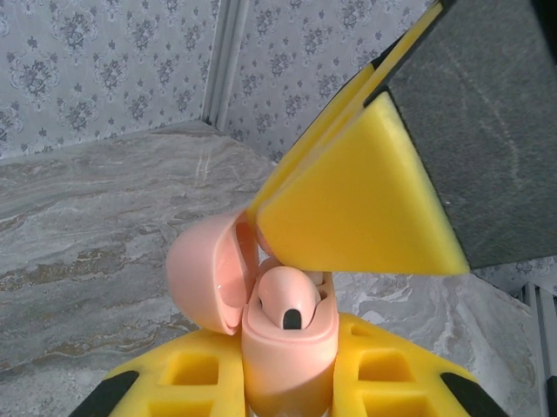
Which is the far one, the lid at (209, 278) or the point at (120, 135)?
The point at (120, 135) is further.
Find the depth of the case at (287, 347). [centimetres]
The camera is 6.0 cm from the case at (287, 347).
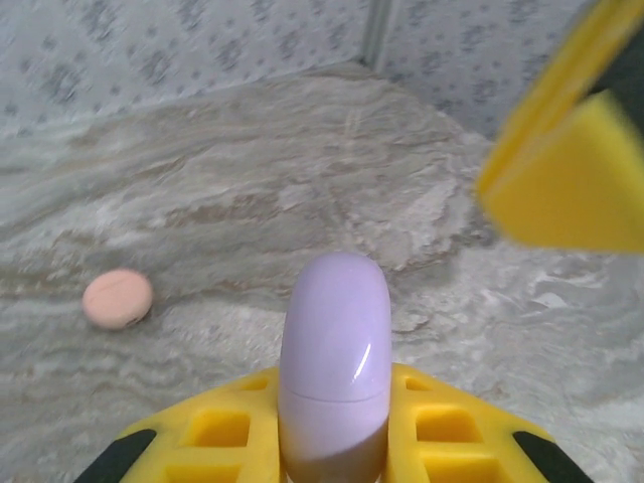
Which is the far one, the disc at (118, 298) or the charging case at (335, 352)?
The disc is further.
Find the depth of the point at (612, 158). [centimetres]
The camera is 6.0 cm from the point at (612, 158).
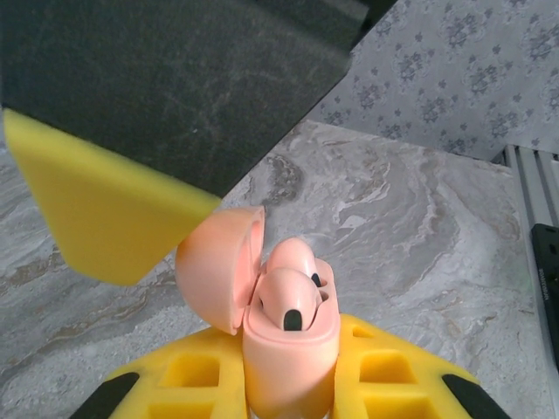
Which is the far one, the point at (479, 63) or the salmon-pink charging case at (290, 349)?
The point at (479, 63) is further.
Find the depth of the point at (482, 90). [centimetres]
The camera is 54.6 cm from the point at (482, 90).
